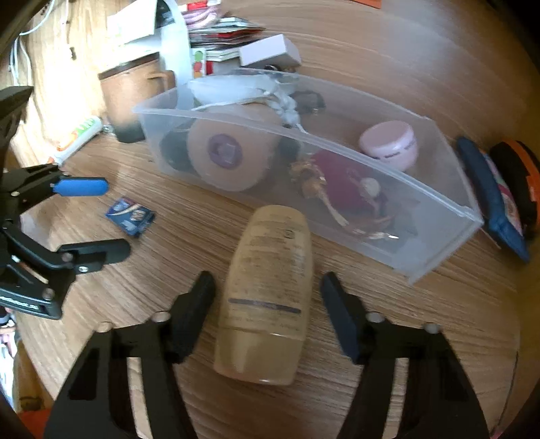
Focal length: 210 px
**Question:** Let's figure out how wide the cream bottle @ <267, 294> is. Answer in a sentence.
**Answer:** The real-world width of the cream bottle @ <267, 294> is close to 0.046 meters.

